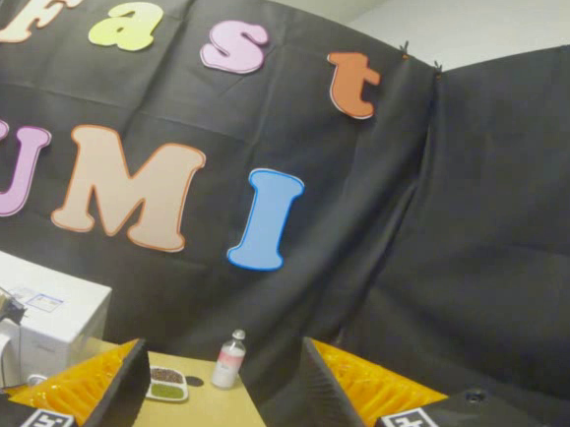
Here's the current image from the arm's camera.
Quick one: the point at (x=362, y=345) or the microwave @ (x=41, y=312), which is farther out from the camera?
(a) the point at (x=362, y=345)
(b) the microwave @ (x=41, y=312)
a

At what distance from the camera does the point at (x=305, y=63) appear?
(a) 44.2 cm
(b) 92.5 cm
b

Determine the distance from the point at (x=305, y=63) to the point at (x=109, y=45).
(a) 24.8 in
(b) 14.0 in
a

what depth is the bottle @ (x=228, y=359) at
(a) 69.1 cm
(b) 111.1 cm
a

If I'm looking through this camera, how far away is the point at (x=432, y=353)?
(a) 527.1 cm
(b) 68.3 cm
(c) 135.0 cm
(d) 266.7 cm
b

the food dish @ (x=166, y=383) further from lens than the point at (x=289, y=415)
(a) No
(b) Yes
a

